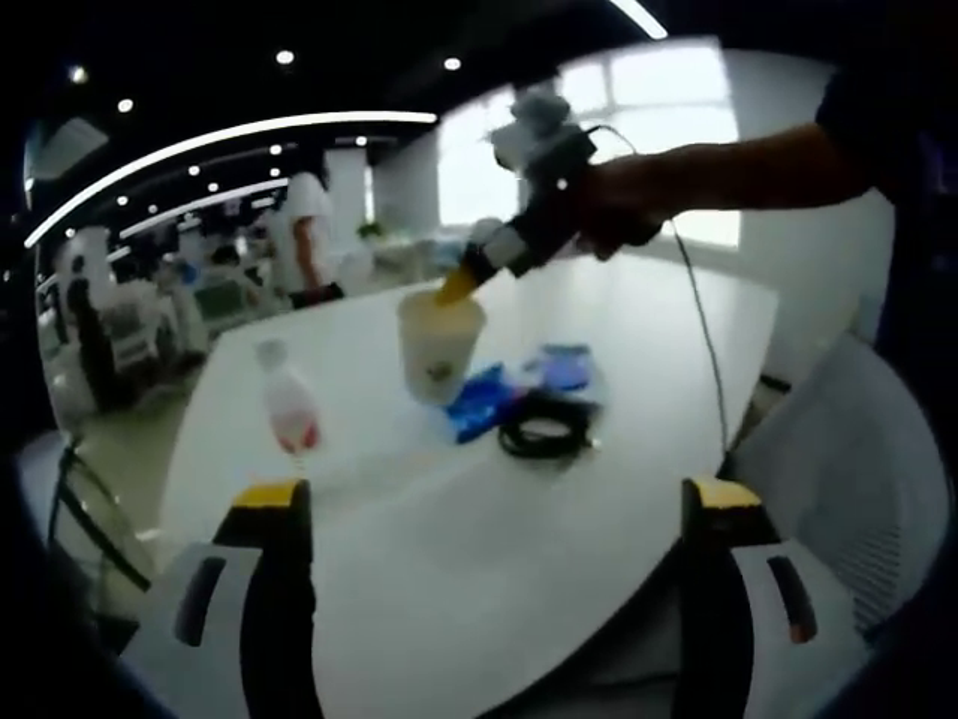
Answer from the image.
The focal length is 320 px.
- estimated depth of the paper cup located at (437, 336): 23 cm.
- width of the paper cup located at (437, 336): 6 cm.
